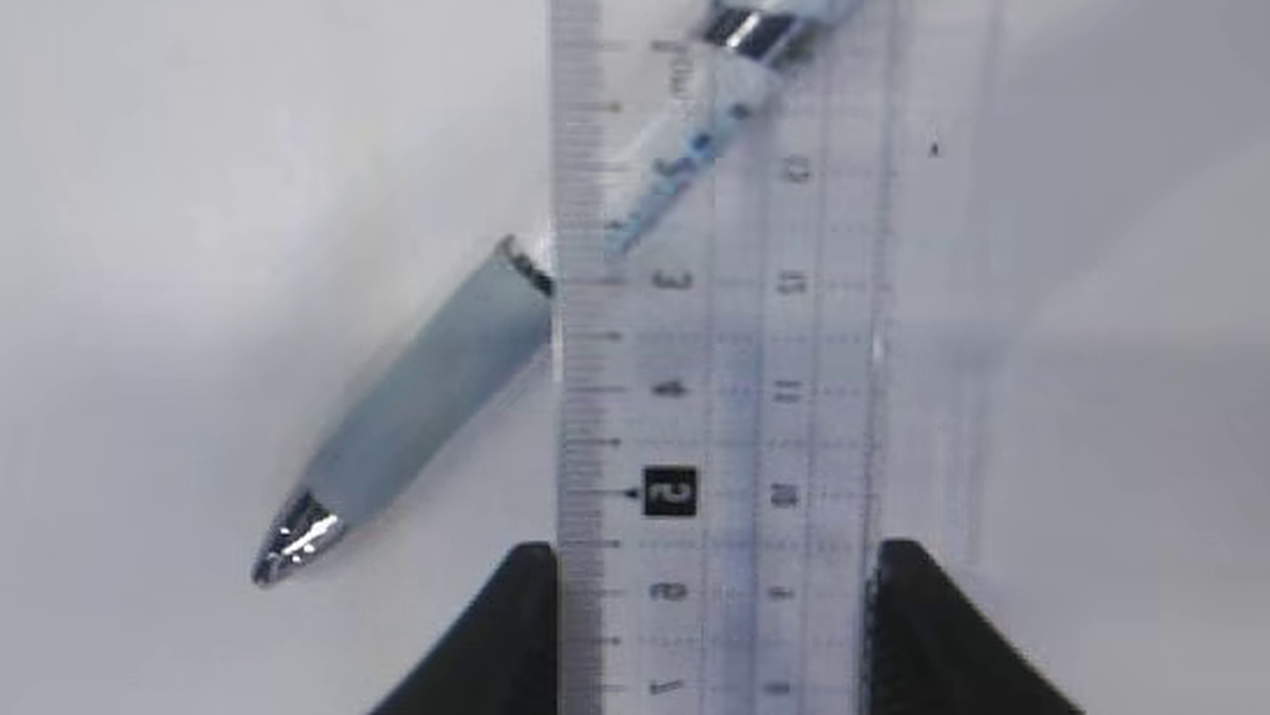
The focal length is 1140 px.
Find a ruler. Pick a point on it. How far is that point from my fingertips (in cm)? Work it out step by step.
Where the fingertips would meet: at (709, 576), depth ≈ 12.1 cm
Ruler: at (718, 363), depth ≈ 10.8 cm
Forward = object depth - fingertip depth = 10.8 - 12.1 = -1.3 cm
Right of the fingertips ≈ 0.1 cm
Down from the fingertips ≈ -2.3 cm
Straight-line distance = √(forward² + right² + down²) = √((-1.3)² + 0.1² + (-2.3)²) = 2.6 cm
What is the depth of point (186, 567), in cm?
14.9
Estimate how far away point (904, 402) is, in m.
0.143
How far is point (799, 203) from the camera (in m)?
0.108
